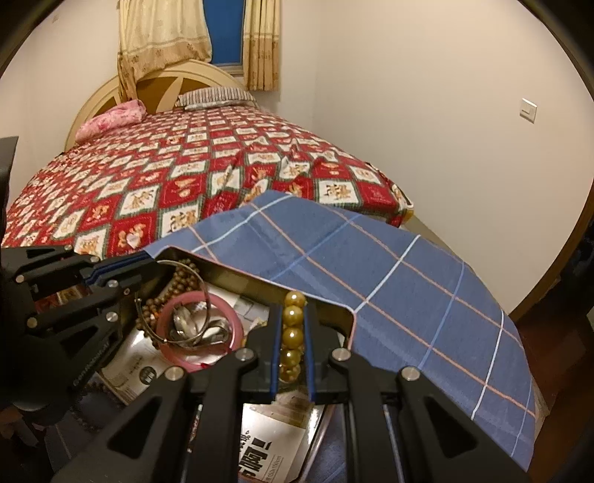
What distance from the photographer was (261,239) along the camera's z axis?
0.29 meters

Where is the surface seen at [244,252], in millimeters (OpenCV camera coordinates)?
(-55, -1, 275)

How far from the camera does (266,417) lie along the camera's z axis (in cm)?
14.5

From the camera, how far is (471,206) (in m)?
0.90

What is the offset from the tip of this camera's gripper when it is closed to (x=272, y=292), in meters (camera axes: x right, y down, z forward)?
(-0.017, -0.002, 0.071)

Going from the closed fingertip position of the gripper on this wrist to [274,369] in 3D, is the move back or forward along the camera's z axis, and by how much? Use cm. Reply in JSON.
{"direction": "back", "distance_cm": 6.0}

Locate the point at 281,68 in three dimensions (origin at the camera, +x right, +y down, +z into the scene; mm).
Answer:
(-79, -1784, 1663)

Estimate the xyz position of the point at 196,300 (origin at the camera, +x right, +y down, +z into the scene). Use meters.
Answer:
(-0.087, 0.044, 0.198)

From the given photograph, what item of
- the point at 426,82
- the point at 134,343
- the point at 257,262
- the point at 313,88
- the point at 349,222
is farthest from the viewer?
the point at 313,88

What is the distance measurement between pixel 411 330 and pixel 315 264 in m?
0.14

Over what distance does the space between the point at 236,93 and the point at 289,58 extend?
0.78m

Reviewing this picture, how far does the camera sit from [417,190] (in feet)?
4.01

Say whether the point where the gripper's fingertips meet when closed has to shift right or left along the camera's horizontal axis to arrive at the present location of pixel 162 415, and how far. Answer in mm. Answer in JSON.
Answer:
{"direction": "left", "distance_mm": 34}

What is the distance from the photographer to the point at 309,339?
85 mm

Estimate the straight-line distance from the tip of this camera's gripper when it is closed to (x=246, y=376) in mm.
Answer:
65

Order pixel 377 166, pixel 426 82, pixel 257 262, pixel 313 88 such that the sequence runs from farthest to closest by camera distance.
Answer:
pixel 313 88 > pixel 377 166 > pixel 426 82 > pixel 257 262

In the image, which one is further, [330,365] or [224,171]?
[224,171]

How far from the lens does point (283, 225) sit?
11.81 inches

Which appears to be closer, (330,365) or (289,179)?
(330,365)

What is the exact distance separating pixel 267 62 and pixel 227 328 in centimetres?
223.6

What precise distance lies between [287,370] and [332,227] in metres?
0.23

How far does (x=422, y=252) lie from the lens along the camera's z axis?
294 millimetres

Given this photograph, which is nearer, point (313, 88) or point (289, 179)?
point (289, 179)

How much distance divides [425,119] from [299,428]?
1.48m

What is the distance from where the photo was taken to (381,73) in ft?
3.61

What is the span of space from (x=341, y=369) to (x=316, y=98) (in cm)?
244.4

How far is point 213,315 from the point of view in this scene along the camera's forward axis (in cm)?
21.0
